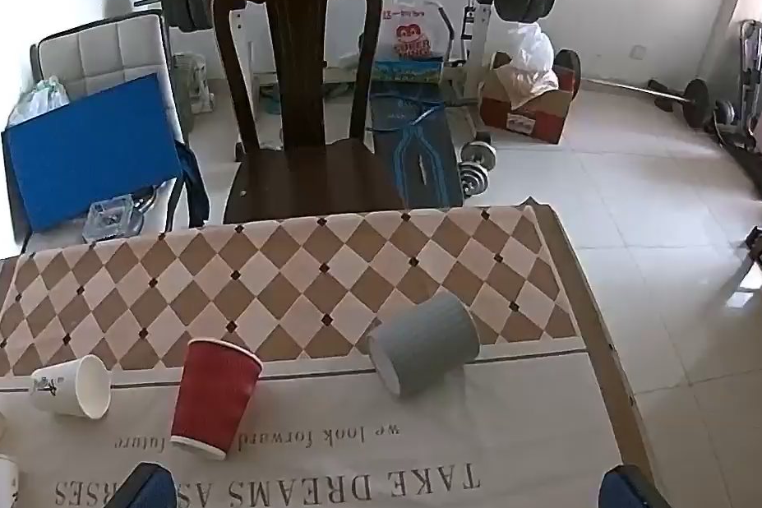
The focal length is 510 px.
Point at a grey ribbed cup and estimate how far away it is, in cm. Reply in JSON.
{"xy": [425, 340], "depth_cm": 53.1}
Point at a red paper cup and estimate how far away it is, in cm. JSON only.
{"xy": [219, 374], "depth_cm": 51.0}
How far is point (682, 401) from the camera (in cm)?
139.7
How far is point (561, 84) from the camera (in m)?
1.993
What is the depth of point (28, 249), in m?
1.097
